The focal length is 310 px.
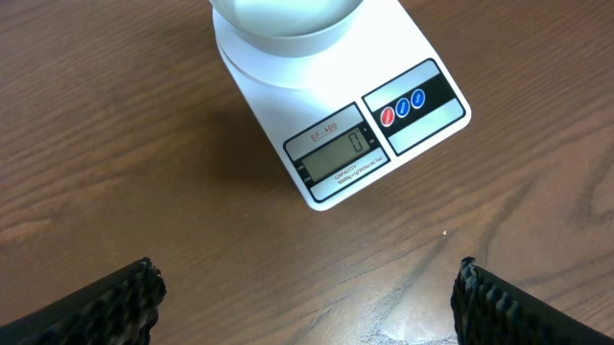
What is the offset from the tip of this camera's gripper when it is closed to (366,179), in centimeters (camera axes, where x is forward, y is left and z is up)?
(14.7, -4.5, 2.9)

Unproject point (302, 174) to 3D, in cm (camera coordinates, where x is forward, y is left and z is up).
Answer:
(24.2, 0.5, -0.1)

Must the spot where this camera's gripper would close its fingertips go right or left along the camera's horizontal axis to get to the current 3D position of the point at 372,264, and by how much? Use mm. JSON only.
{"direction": "right", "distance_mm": 51}

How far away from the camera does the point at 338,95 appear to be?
0.810ft

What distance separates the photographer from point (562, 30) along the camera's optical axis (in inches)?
10.67

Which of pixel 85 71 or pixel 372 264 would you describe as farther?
pixel 85 71

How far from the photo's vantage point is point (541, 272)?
23.8 centimetres

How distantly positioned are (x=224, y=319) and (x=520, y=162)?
0.887 feet

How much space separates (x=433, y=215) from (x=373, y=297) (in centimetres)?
8.0

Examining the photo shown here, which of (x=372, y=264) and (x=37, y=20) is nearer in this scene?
(x=372, y=264)

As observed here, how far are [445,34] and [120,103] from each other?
0.298 m

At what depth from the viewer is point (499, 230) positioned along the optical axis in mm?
245

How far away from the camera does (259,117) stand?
24.6 centimetres

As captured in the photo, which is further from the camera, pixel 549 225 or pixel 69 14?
pixel 69 14

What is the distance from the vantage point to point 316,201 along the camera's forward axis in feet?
0.789

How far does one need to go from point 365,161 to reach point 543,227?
151 mm

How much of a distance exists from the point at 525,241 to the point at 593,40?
18.7 centimetres

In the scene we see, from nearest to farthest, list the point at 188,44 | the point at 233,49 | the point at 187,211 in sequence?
the point at 233,49
the point at 187,211
the point at 188,44

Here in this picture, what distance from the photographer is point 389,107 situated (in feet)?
0.809

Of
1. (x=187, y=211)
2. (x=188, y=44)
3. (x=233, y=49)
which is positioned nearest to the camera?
(x=233, y=49)

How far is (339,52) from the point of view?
0.237 m

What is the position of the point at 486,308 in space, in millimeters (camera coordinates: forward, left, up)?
(82, -47, -36)

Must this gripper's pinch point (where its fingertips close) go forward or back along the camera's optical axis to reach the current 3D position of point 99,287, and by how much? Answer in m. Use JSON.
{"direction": "back", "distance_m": 0.021}

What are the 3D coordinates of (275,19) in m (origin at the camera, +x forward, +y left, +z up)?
(0.232, 0.025, 0.115)

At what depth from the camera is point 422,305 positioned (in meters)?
0.239

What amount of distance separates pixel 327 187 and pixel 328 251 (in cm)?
5.2

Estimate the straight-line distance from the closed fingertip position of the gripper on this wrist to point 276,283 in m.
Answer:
0.163
